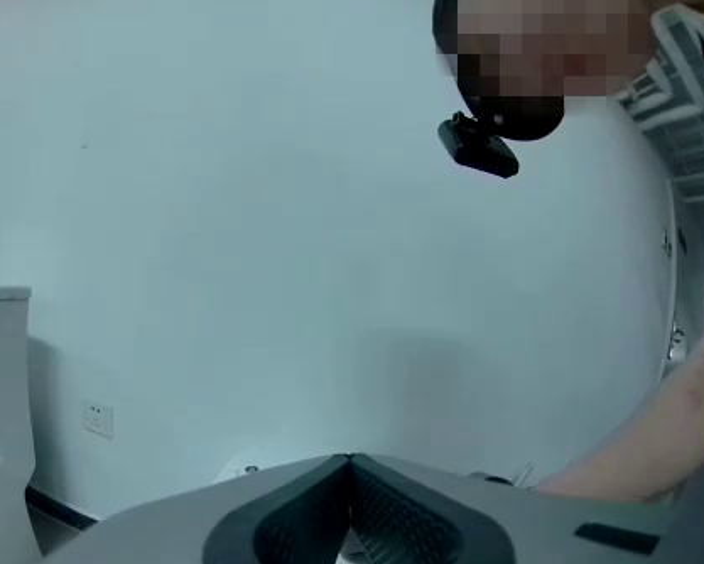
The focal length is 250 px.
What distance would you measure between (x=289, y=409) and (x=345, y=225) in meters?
0.376

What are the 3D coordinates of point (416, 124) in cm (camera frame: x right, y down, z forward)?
(13.9, -35.4, 53.4)

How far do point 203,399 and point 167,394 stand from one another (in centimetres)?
7.7

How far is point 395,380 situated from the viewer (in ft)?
1.622

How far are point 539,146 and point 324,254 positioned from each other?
0.670m

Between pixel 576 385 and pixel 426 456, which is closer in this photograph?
pixel 426 456

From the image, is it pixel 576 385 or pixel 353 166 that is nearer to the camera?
pixel 353 166

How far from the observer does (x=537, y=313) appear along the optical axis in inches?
22.71

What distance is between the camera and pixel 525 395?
564mm

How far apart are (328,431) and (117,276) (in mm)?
533

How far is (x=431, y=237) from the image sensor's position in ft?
1.720

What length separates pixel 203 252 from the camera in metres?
0.441

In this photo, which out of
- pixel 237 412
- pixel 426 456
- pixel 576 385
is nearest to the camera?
pixel 237 412

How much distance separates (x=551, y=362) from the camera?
584mm

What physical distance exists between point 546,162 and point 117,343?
1.118 metres

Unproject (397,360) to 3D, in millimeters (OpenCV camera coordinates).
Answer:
(94, 159, 497)

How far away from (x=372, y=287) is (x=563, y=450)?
88.6 centimetres

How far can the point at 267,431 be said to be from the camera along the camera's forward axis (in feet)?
1.441

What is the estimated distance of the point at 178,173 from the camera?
0.438m

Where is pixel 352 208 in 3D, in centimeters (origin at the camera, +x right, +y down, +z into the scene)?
(0.0, -14.2, 49.7)

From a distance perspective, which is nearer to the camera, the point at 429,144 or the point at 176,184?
the point at 176,184

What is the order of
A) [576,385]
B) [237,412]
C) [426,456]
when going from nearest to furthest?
[237,412] < [426,456] < [576,385]

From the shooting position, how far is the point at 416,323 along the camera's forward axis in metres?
0.508
